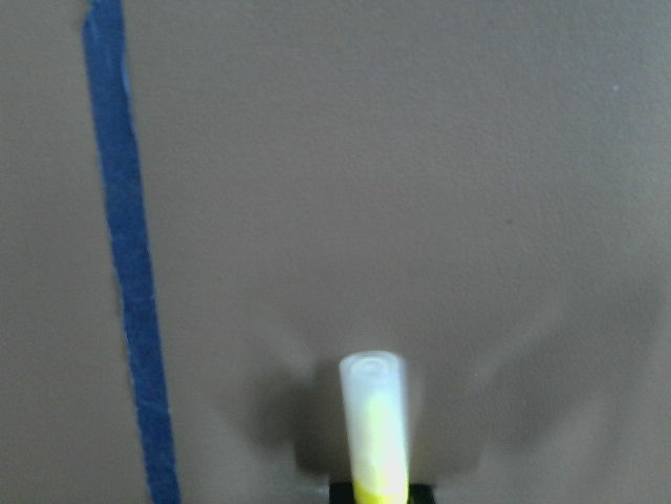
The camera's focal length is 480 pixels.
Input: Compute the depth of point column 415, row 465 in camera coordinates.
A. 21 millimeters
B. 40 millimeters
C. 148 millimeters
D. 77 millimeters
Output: C. 148 millimeters
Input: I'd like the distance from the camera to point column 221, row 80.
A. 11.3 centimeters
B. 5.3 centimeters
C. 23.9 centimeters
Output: A. 11.3 centimeters
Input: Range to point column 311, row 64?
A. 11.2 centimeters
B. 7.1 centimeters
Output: A. 11.2 centimeters
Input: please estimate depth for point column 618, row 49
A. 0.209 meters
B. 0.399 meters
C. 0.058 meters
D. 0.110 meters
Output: D. 0.110 meters
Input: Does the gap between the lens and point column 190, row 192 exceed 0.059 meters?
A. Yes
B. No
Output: A. Yes
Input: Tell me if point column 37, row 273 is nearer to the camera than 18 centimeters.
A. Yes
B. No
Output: A. Yes
